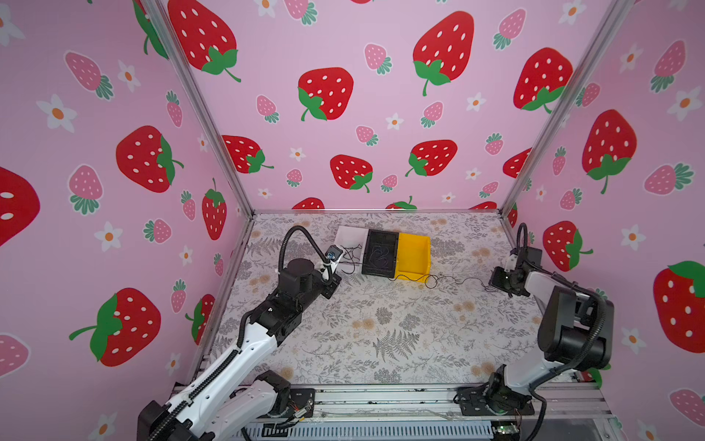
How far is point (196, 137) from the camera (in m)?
0.897
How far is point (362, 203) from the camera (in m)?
1.245
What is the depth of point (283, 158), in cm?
107.1
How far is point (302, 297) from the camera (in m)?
0.603
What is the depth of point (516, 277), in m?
0.728
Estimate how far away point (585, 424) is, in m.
0.724
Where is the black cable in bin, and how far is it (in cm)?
(376, 258), 106.3 cm
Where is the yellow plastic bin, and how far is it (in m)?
(414, 264), 1.044 m
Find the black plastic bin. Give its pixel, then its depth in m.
(381, 247), 1.067 m
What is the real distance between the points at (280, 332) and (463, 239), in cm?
87.1
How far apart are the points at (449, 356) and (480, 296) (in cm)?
25.9
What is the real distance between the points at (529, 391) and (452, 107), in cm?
85.4
